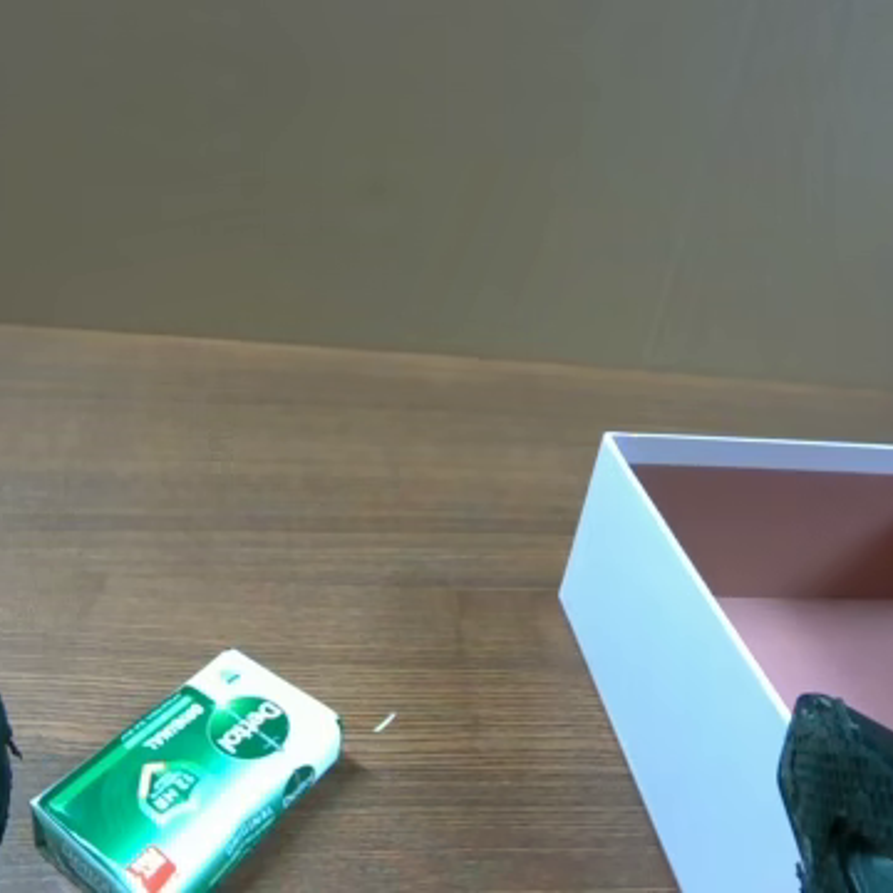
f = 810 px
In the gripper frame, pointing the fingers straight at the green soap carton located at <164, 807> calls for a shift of 71 mm left and 133 mm down.
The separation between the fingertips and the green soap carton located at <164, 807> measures 180 mm.
